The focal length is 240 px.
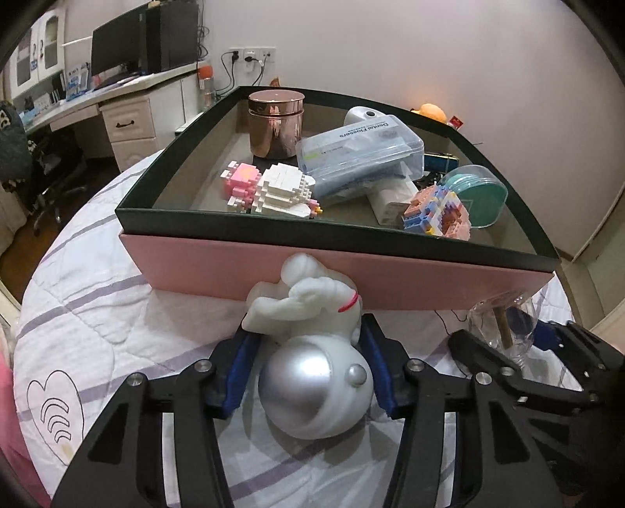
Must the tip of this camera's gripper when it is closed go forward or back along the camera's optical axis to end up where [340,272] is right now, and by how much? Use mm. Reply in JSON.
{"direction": "back", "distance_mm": 30}

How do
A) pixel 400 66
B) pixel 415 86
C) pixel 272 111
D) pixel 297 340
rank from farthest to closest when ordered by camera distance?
pixel 415 86, pixel 400 66, pixel 272 111, pixel 297 340

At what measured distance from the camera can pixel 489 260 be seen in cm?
9.7

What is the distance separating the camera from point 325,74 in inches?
38.07

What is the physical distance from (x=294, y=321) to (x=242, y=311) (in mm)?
45

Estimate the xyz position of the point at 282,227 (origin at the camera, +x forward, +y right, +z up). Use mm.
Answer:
(86, -9, 11)

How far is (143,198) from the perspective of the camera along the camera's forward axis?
0.100 meters

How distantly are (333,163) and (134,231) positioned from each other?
13.0 cm

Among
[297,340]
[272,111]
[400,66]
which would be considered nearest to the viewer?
[297,340]

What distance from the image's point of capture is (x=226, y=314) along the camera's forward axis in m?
0.118

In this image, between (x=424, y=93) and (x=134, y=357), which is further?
(x=424, y=93)

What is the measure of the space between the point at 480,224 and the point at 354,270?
0.553ft

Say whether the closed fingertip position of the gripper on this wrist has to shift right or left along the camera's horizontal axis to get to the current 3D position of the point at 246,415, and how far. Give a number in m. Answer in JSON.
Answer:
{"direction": "left", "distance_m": 0.027}

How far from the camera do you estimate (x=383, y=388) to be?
0.230 feet

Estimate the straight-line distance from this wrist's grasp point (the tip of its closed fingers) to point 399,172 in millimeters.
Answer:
119

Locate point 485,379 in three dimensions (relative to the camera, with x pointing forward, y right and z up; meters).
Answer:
(0.059, 0.063, -0.043)

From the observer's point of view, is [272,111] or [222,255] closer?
[222,255]

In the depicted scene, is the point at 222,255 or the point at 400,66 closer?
the point at 222,255

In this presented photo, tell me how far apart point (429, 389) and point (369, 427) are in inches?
2.00

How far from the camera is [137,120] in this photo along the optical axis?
68.0cm

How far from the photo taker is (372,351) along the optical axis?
0.088m

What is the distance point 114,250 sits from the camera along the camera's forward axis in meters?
0.129

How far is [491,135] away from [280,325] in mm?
1662

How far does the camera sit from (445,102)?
3.136ft

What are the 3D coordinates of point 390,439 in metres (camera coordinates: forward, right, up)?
(0.086, 0.040, -0.088)

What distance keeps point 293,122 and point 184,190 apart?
9.8 cm

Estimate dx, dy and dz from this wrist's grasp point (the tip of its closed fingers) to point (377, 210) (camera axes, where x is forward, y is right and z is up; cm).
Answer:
(4.0, 5.3, 6.9)
